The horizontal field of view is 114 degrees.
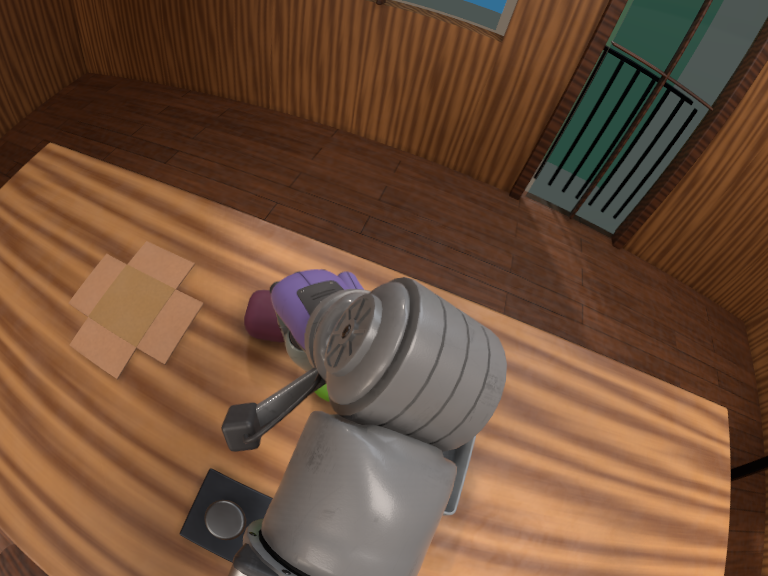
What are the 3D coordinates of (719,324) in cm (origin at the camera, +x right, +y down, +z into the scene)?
(243.7, 26.5, 203.6)

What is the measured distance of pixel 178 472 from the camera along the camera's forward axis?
0.360 meters

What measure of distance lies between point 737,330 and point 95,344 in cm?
352.5

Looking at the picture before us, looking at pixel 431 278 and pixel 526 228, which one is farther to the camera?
pixel 526 228

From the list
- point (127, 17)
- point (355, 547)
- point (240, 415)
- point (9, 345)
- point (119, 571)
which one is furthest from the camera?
point (127, 17)

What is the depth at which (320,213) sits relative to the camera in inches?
71.83

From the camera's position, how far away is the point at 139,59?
7.039ft

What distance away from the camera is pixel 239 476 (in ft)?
1.231

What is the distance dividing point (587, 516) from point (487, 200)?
1930 millimetres

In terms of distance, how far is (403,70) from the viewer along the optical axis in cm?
182.2

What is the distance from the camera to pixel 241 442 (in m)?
0.181

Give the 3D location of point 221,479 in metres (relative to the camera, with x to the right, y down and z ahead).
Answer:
(-0.179, 0.211, 0.362)

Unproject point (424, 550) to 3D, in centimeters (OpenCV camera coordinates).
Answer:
(1.6, 10.7, 13.1)

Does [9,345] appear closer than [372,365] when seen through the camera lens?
No

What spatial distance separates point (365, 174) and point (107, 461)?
75.16 inches

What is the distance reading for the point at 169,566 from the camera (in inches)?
11.67

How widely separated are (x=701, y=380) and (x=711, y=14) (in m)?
2.176

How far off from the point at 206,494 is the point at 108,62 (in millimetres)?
3487

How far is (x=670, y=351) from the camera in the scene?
1.791 m

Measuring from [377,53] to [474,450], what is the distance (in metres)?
1.979

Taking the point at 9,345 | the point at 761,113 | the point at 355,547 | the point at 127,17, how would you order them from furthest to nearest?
the point at 127,17
the point at 761,113
the point at 9,345
the point at 355,547

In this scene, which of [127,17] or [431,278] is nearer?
[431,278]

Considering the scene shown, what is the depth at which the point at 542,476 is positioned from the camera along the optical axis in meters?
0.436
